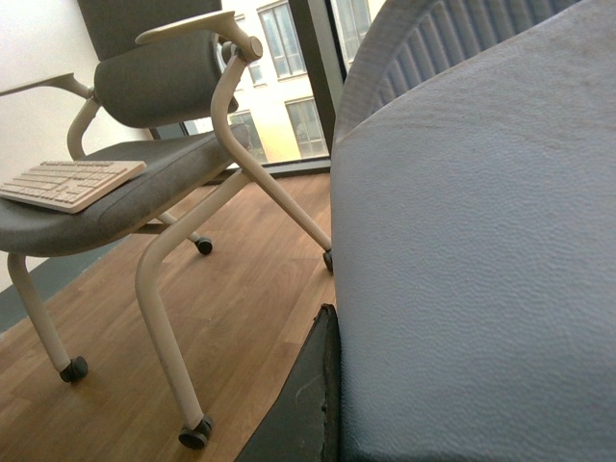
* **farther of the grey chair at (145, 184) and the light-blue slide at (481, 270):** grey chair
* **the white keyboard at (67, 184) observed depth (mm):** 674
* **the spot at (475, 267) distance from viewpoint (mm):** 61
